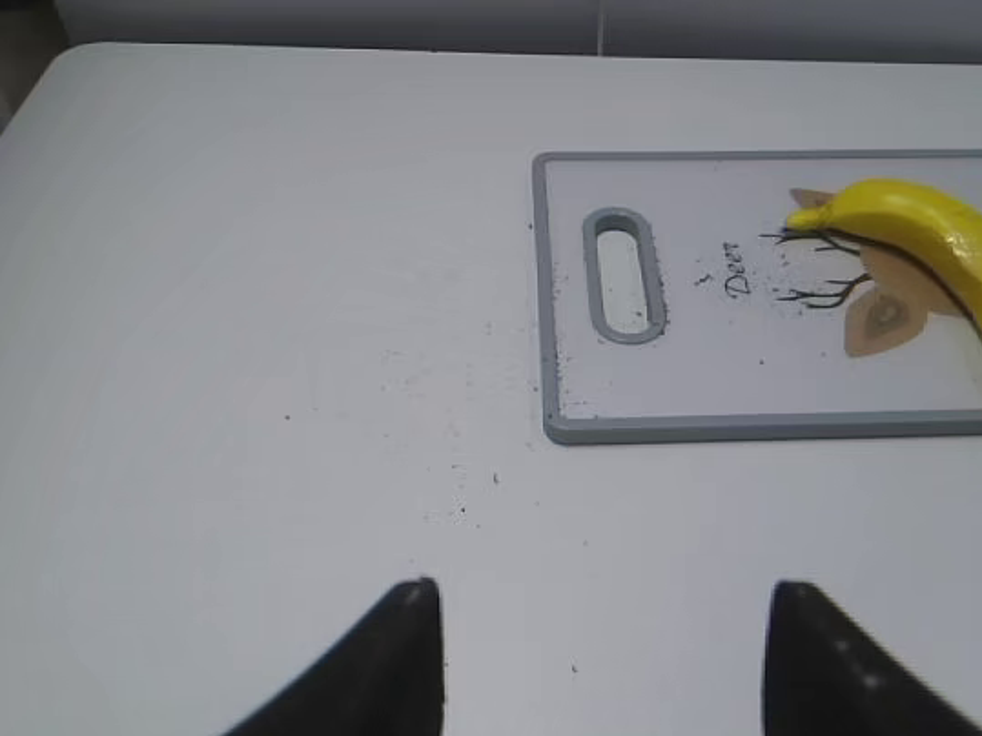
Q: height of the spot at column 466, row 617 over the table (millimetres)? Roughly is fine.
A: It's 0 mm up.
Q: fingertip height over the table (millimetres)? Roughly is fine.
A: The tips are 227 mm up.
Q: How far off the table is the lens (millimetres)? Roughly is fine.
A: It's 340 mm up.
